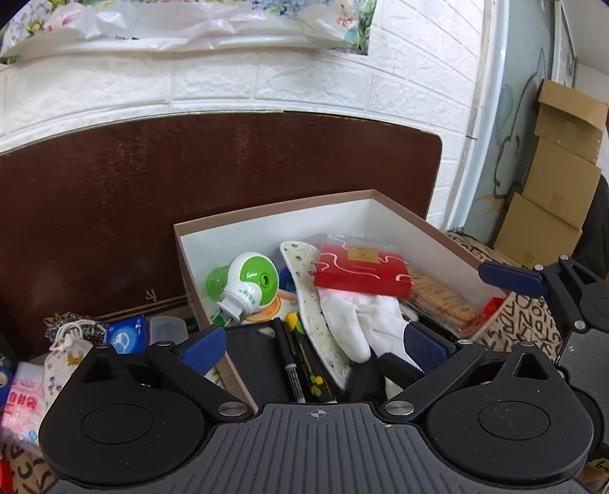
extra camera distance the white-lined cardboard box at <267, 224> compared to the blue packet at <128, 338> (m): 0.10
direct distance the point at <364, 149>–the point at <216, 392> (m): 0.41
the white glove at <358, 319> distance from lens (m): 0.26
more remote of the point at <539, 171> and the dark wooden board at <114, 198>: point at <539, 171>
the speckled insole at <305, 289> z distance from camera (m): 0.30
